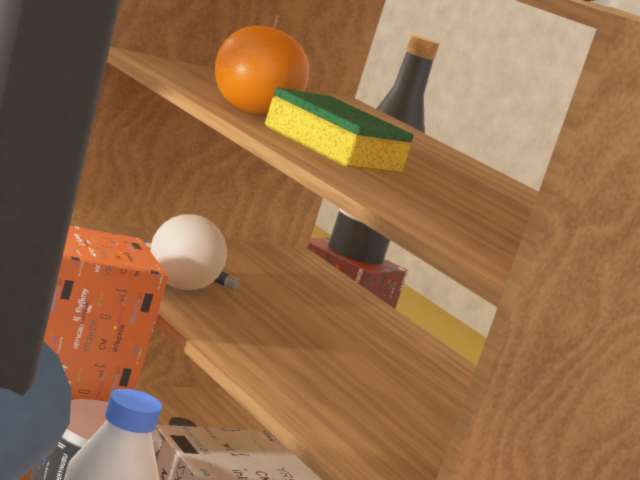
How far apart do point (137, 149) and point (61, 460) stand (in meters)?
0.35

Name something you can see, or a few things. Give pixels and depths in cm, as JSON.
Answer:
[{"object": "sponge", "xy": [339, 130], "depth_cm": 87.5}]

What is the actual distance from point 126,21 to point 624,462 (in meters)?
0.53

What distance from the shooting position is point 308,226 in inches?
48.59

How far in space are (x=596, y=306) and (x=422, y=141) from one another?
1.304 ft

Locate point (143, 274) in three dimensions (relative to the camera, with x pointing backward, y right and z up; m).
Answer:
(-0.874, -0.115, -0.022)

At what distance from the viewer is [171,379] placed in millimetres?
1213

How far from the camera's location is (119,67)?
1.02 meters

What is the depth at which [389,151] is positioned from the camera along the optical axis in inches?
35.10

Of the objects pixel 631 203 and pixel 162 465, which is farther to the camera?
pixel 162 465

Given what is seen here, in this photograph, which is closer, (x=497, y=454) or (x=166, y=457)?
(x=497, y=454)

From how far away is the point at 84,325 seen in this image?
0.87 meters

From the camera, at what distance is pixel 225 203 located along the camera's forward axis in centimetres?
117.4

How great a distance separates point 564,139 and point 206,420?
59.4cm

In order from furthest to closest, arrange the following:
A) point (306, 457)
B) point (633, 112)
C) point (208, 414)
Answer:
1. point (208, 414)
2. point (306, 457)
3. point (633, 112)

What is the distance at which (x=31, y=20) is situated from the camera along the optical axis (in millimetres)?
622

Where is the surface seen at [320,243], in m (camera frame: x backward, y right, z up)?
(-1.389, 0.001, -0.004)

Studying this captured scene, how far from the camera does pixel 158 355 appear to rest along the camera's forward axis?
1196 mm
